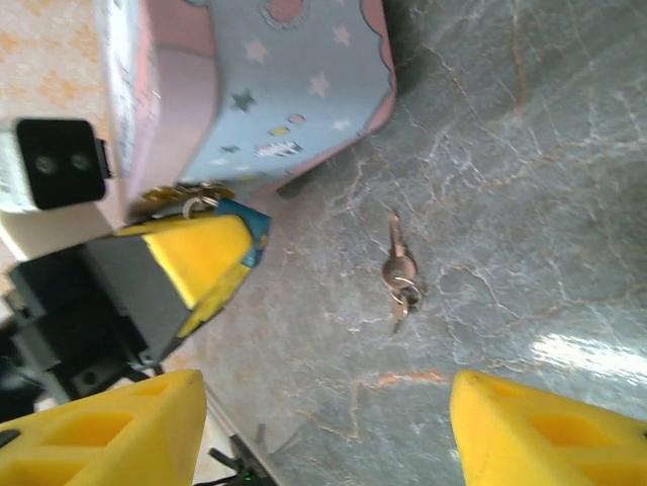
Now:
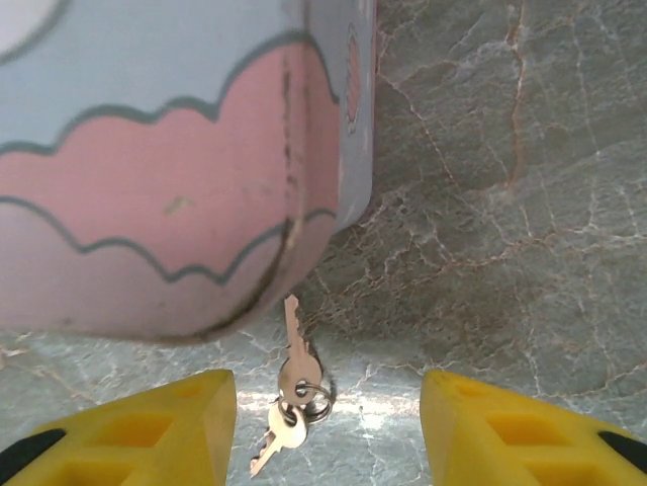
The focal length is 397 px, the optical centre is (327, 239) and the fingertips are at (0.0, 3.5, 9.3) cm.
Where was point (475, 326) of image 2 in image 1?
[507, 236]
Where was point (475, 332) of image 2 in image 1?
[508, 241]
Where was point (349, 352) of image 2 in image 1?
[430, 256]
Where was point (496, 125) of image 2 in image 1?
[502, 60]
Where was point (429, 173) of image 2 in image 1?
[460, 112]
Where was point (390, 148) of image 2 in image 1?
[435, 98]
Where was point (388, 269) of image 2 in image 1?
[445, 192]
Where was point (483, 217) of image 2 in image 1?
[502, 142]
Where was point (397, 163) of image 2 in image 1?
[441, 109]
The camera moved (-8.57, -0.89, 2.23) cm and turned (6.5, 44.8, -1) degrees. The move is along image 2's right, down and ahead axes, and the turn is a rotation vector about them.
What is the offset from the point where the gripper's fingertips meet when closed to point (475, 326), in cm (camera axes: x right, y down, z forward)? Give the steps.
Match in image 1: (507, 236)
Lens distortion: small
Corrected for the turn = (507, 236) rotated by (-6.5, -44.8, 1) degrees = (179, 283)
Parallax in x = 179 − 475 = -296 px
Pixels from centre = 179 − 327 = -148 px
Depth = (focal length × move right − pixels from centre × move ahead) / parallax = (397 × (-8.57) − (-148) × 2.23) / (-296) = (-3402.29 − (-330.04)) / (-296) = -3072.25 / (-296) = 10.4 cm
Right of the camera = (x − centre x) × depth / focal length = (475 − 327) × 10.4 / 397 = 3.9 cm
Down from the camera = (y − centre y) × depth / focal length = (326 − 239) × 10.4 / 397 = 2.3 cm
Offset = (right, down, depth) − fingertips = (3.9, 2.3, 10.4) − (0.0, 3.5, 9.3) = (3.9, -1.2, 1.1) cm
Would the fingertips close on that exact spot? maybe
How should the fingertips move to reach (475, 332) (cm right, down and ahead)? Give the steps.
Match in image 1: (508, 241)
Lens distortion: small
Corrected for the turn = (508, 241) rotated by (-6.5, -44.8, 1) degrees = (179, 288)
Parallax in x = 179 − 475 = -296 px
Pixels from centre = 179 − 327 = -148 px
Depth = (focal length × move right − pixels from centre × move ahead) / parallax = (397 × (-8.57) − (-148) × 2.23) / (-296) = (-3402.29 − (-330.04)) / (-296) = -3072.25 / (-296) = 10.4 cm
Right of the camera = (x − centre x) × depth / focal length = (475 − 327) × 10.4 / 397 = 3.9 cm
Down from the camera = (y − centre y) × depth / focal length = (332 − 239) × 10.4 / 397 = 2.4 cm
Offset = (right, down, depth) − fingertips = (3.9, 2.4, 10.4) − (0.0, 3.5, 9.3) = (3.9, -1.1, 1.1) cm
Would the fingertips close on that exact spot? maybe
